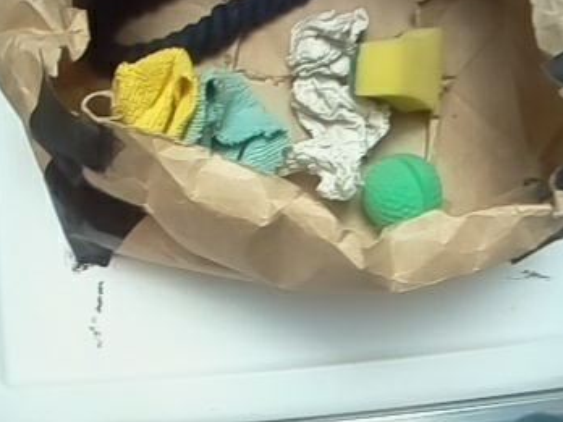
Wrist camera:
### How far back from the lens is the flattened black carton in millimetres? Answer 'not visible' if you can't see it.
not visible

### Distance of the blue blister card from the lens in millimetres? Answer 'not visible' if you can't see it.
not visible

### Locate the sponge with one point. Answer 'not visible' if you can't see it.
column 402, row 65

